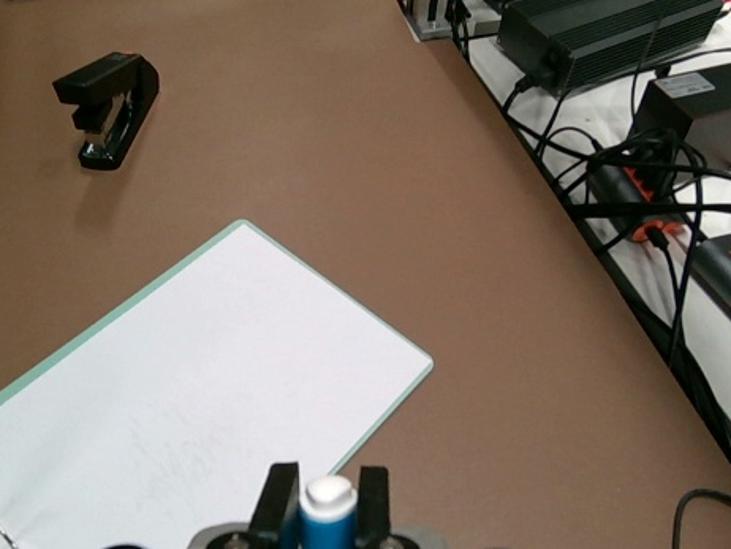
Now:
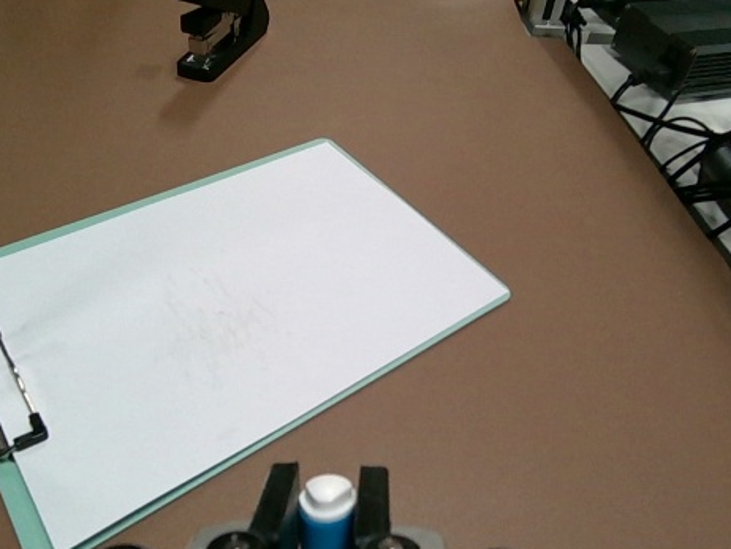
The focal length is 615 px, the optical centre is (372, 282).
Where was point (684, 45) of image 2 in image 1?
[562, 49]
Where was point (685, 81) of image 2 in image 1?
[568, 81]
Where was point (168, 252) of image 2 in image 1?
[123, 387]
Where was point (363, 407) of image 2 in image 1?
hidden
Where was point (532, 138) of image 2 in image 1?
[434, 176]
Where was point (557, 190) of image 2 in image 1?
[463, 234]
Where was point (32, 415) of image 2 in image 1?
out of view
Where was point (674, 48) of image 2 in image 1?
[554, 50]
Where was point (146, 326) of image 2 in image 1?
[122, 473]
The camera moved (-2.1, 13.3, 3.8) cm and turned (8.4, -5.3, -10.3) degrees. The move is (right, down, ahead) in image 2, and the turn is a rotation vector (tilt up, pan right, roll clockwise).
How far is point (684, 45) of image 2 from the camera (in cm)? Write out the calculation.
Match in image 1: (562, 49)
Lens distortion: small
Without the rotation = (562, 49) rotated by (-8.4, 5.3, 10.3) degrees = (648, 183)
Disparity in y = 183 - 45 = 138 px
Pixels from centre = 183 - 282 = -99 px
Depth = (focal length × move down - pixels from centre × move ahead) / disparity = (615 × 13.3 - (-99) × 3.8) / 138 = (8179.5 - (-376.2)) / 138 = 8555.7 / 138 = 62.0 cm
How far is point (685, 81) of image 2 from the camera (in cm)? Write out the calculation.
Match in image 1: (568, 81)
Lens distortion: small
Without the rotation = (568, 81) rotated by (-8.4, 5.3, 10.3) degrees = (650, 214)
Disparity in y = 214 - 81 = 133 px
Pixels from centre = 214 - 282 = -68 px
Depth = (focal length × move down - pixels from centre × move ahead) / disparity = (615 × 13.3 - (-68) × 3.8) / 133 = (8179.5 - (-258.4)) / 133 = 8437.9 / 133 = 63.4 cm
